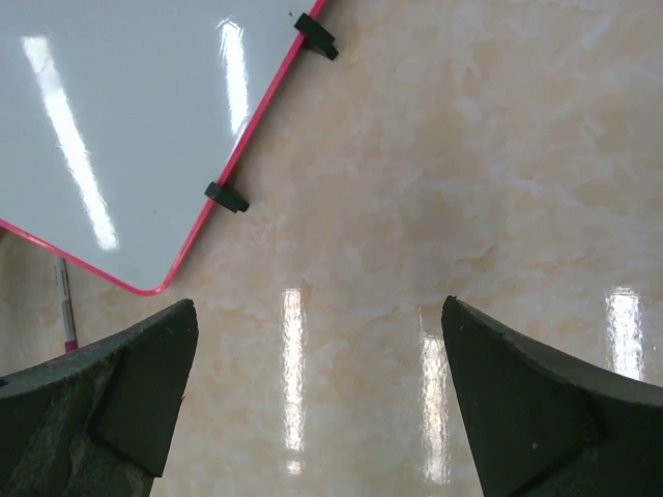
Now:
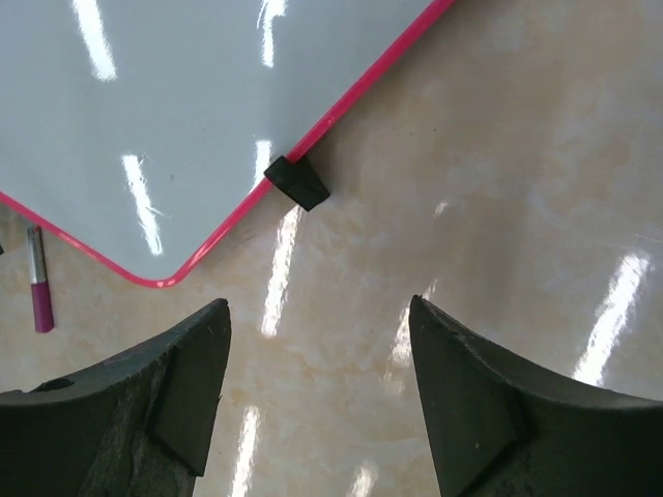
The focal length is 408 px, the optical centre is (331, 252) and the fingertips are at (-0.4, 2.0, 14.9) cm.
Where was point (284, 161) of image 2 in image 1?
[215, 185]
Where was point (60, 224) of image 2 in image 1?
[72, 252]
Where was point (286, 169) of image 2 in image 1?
[217, 189]
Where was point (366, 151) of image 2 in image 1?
[263, 174]
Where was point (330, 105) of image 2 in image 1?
[232, 149]
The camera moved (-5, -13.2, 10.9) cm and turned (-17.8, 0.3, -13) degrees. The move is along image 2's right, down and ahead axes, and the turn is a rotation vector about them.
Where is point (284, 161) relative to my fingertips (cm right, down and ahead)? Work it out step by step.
Match in image 1: (215, 185)
Lens distortion: small
With the camera's turn undone = (215, 185) rotated by (17.8, -0.3, 13) degrees = (234, 15)
Shift in y = 15 − 161 = -146 px
Pixels from centre = 15 − 252 = -237 px
Depth = (focal length × move down − pixels from centre × move ahead) ÷ shift = (408 × (-13.2) − (-237) × 10.9) ÷ (-146) = (-5385.6 − (-2583.3)) ÷ (-146) = -2802.3 ÷ (-146) = 19.2 cm
Right of the camera = (x − centre x) × depth ÷ focal length = (284 − 331) × 19.2 ÷ 408 = -2.2 cm
Down from the camera = (y − centre y) × depth ÷ focal length = (161 − 252) × 19.2 ÷ 408 = -4.3 cm
From the fingertips = (right, down, depth) − fingertips = (-2.2, -4.3, 19.2) − (-0.4, 2.0, 14.9) = (-1.8, -6.3, 4.3) cm
Between the fingers? no
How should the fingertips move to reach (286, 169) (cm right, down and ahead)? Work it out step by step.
Match in image 1: (217, 189)
Lens distortion: small
With the camera's turn undone = (217, 189) rotated by (17.8, -0.3, 13) degrees = (236, 20)
Shift in y = 20 − 169 = -149 px
Pixels from centre = 20 − 252 = -232 px
Depth = (focal length × move down − pixels from centre × move ahead) ÷ shift = (408 × (-13.2) − (-232) × 10.9) ÷ (-149) = (-5385.6 − (-2528.8)) ÷ (-149) = -2856.8 ÷ (-149) = 19.2 cm
Right of the camera = (x − centre x) × depth ÷ focal length = (286 − 331) × 19.2 ÷ 408 = -2.1 cm
Down from the camera = (y − centre y) × depth ÷ focal length = (169 − 252) × 19.2 ÷ 408 = -3.9 cm
From the fingertips = (right, down, depth) − fingertips = (-2.1, -3.9, 19.2) − (-0.4, 2.0, 14.9) = (-1.7, -5.9, 4.3) cm
Between the fingers? no
